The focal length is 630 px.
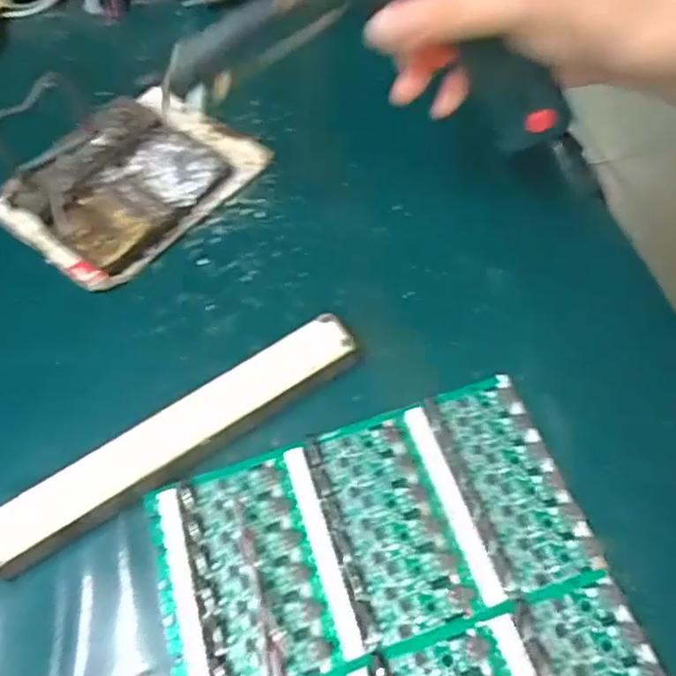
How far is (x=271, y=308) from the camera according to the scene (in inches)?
14.12

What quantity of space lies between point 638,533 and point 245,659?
18.0 cm

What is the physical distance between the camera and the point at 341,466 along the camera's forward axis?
305 mm

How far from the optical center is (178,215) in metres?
0.390

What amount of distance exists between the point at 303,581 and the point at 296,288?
16.4cm

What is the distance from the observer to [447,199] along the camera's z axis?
1.316 ft

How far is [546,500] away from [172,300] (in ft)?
0.754

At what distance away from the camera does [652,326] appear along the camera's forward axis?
13.32 inches

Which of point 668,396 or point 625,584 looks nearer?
point 625,584

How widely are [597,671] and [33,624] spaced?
244 mm

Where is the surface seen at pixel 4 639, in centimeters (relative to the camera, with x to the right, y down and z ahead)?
(-14.9, 13.5, 28.1)

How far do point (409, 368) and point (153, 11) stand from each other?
382 millimetres

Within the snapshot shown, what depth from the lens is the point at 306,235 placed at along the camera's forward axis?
389 millimetres

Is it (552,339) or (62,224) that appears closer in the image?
(552,339)

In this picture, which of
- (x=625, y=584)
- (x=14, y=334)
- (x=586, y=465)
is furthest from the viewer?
(x=14, y=334)

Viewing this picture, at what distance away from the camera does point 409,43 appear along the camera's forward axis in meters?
0.278

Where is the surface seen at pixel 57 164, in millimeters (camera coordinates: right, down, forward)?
(-177, -110, 399)

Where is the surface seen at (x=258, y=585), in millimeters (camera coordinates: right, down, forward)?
(-36, 110, 278)

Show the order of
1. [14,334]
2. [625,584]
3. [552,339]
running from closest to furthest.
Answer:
[625,584] → [552,339] → [14,334]

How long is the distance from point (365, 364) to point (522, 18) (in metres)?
0.177

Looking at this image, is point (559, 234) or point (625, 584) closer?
point (625, 584)

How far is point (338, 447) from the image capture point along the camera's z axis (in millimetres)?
310

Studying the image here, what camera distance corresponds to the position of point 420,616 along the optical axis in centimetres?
26.6
